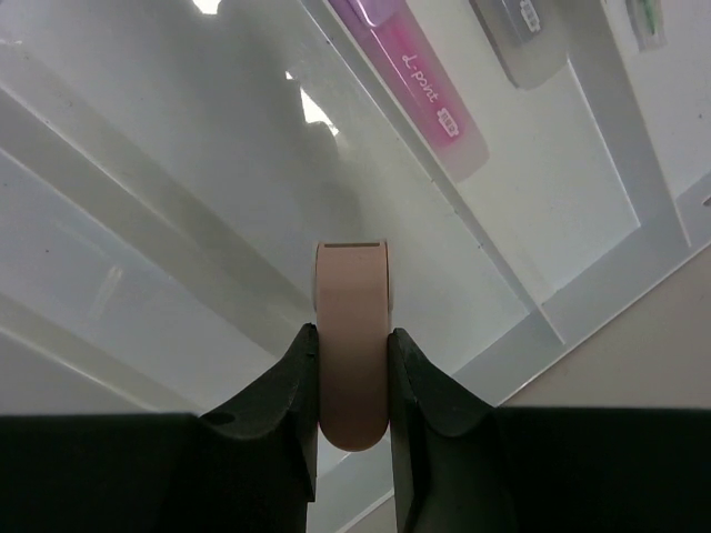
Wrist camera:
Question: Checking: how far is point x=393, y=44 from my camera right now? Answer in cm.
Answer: Roughly 15.8 centimeters from the viewpoint.

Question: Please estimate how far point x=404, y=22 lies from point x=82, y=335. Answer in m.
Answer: The distance is about 0.192 meters.

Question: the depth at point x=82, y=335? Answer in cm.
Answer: I'd say 20.0 centimeters.

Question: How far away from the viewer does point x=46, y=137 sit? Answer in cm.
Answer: Point x=46, y=137 sits about 16.0 centimeters away.

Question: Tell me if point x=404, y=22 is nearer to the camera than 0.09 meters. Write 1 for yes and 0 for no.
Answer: 0

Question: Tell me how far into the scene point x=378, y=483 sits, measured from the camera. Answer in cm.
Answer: 24.9 centimeters or so.

